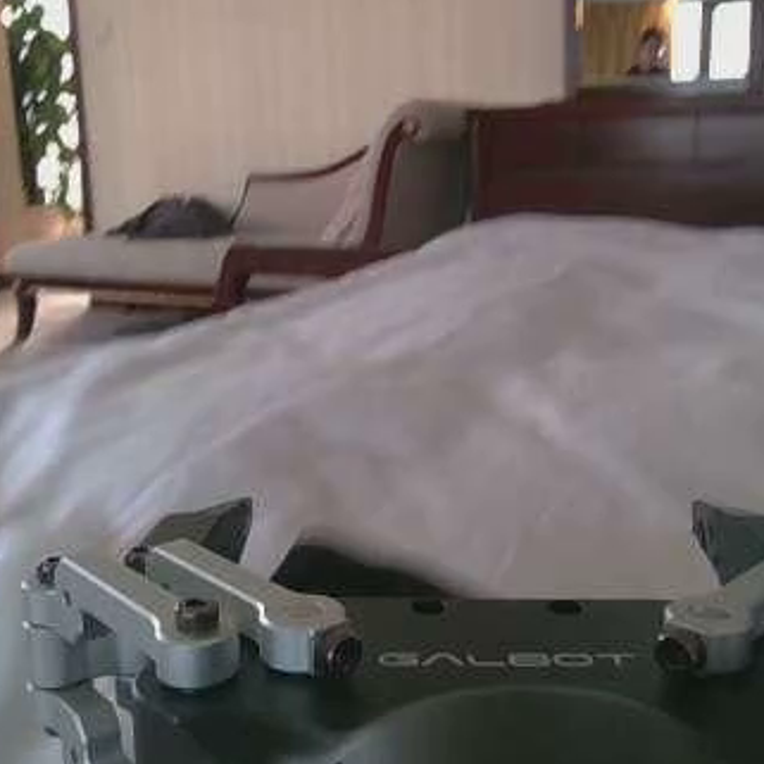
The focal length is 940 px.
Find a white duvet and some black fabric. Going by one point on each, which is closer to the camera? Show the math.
White duvet: pixel (505, 405), depth ≈ 55.6 cm
Black fabric: pixel (179, 215), depth ≈ 382.9 cm
Depths: 55.6 < 382.9
Answer: white duvet
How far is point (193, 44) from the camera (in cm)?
409.8
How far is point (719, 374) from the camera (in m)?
0.60
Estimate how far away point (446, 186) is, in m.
3.36
